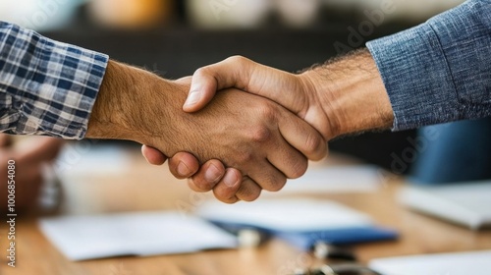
Input: I'm wondering how far the spot at (242, 91) is from the white paper document at pixel (134, 234).
a. 13 cm b. 21 cm
Output: b
Input: I'm wondering how far the spot at (32, 195) is from the spot at (444, 109).
a. 53 cm b. 86 cm c. 20 cm d. 33 cm
Output: a
Input: Which has more distance from the camera: the spot at (32, 195) or the spot at (5, 100)?
a. the spot at (32, 195) b. the spot at (5, 100)
Output: a
Input: Guess how far the white paper document at pixel (134, 234) is from the lens.
a. 298 cm b. 651 cm c. 136 cm d. 62 cm
Output: c
Input: If I'm looking through this camera, how far away is the spot at (444, 109)?
a. 68 cm b. 134 cm
Output: b
Input: Let me know the depth of the spot at (242, 91).
a. 309 cm b. 141 cm
Output: b
